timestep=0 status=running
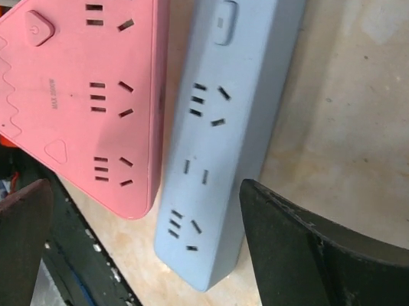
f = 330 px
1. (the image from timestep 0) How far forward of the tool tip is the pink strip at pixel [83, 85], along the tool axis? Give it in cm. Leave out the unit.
4.1
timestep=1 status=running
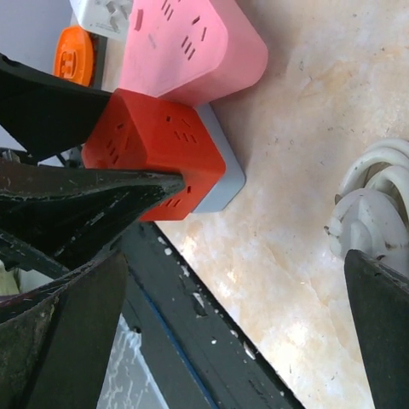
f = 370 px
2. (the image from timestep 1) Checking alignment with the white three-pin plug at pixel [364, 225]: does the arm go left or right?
right
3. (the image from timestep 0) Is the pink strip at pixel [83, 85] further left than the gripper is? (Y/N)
Y
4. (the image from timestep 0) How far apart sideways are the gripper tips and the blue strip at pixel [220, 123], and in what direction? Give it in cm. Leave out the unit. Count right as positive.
3.3
